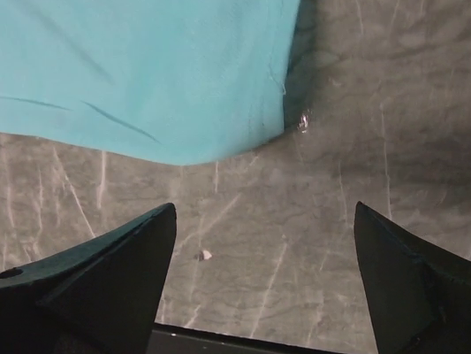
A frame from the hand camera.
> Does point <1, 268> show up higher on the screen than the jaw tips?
No.
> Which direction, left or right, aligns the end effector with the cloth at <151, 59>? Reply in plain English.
Relative to the end effector, the cloth at <151, 59> falls on the left.
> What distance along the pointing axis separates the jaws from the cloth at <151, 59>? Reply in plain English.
The cloth at <151, 59> lies ahead of the gripper tips, along the gripper axis, by 0.078 m.
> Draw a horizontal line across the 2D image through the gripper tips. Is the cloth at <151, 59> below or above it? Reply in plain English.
The cloth at <151, 59> appears above the gripper tips in the 2D image.
